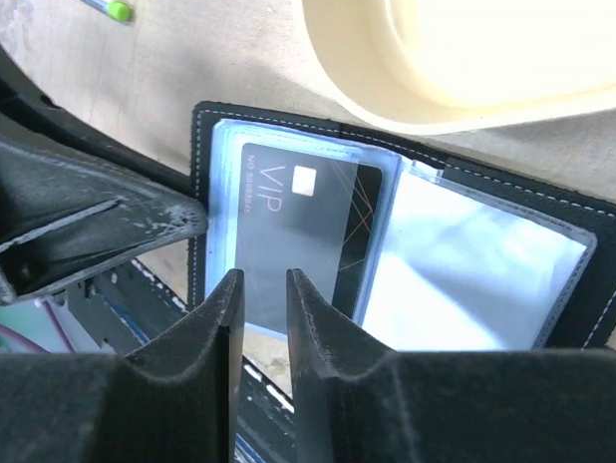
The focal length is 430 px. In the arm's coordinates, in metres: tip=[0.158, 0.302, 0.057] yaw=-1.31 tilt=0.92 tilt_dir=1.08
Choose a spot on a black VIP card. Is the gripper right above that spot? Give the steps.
Black VIP card: at (309, 195)
Going straight down, the gripper lands at: (321, 252)
Offset right in the picture ~ -0.004 m
Offset up in the picture ~ 0.023 m
Picture right, in the arm's axes = (cos(yaw), sin(yaw)) = (cos(-1.31), sin(-1.31)) = (0.258, -0.966)
Picture up, in the arm's axes = (-sin(yaw), cos(yaw)) = (0.966, 0.258)
Move = offset right * picture right + offset up * picture up = -0.004 * (0.258, -0.966) + 0.023 * (0.966, 0.258) = (0.021, 0.010) m
New position = tip + move = (0.158, 0.302) + (0.021, 0.010) = (0.179, 0.312) m
Length of the move = sqrt(0.021**2 + 0.010**2) = 0.023 m
Lined up (within 0.02 m)? 0.023 >= 0.02, so no
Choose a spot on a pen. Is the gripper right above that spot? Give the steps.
Pen: at (119, 8)
Going straight down, the gripper lands at: (321, 252)
Offset right in the picture ~ -0.143 m
Offset up in the picture ~ 0.103 m
Picture right, in the arm's axes = (cos(yaw), sin(yaw)) = (cos(-1.31), sin(-1.31)) = (0.258, -0.966)
Picture up, in the arm's axes = (-sin(yaw), cos(yaw)) = (0.966, 0.258)
Move = offset right * picture right + offset up * picture up = -0.143 * (0.258, -0.966) + 0.103 * (0.966, 0.258) = (0.063, 0.165) m
New position = tip + move = (0.158, 0.302) + (0.063, 0.165) = (0.221, 0.467) m
Length of the move = sqrt(0.063**2 + 0.165**2) = 0.177 m
Lined up (within 0.02 m)? 0.177 >= 0.02, so no
